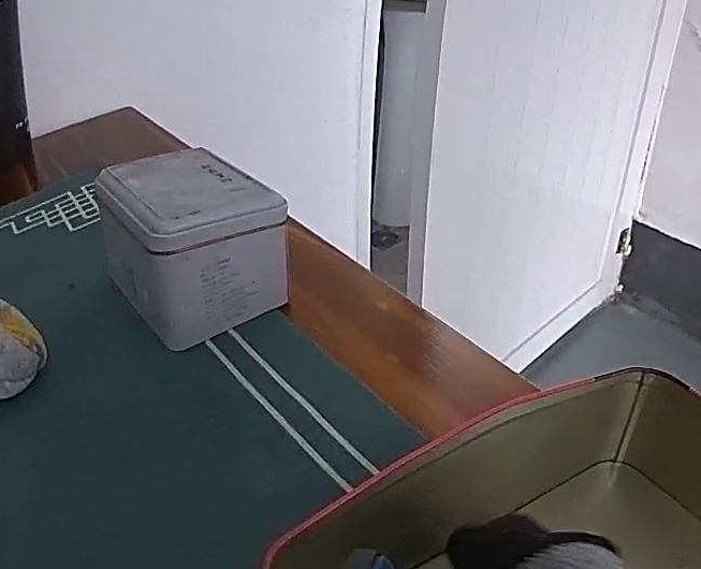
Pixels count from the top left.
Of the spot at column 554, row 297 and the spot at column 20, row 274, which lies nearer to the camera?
Looks like the spot at column 20, row 274.
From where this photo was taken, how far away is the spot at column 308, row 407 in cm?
Looks like 30.2 centimetres.
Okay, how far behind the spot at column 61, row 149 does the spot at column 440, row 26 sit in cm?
That's about 17.8 centimetres.
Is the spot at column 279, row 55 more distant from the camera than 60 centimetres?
Yes
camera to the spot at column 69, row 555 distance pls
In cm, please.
About 23.7 centimetres from the camera.
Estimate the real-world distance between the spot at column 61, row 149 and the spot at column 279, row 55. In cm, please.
That's roughly 31.4 centimetres.
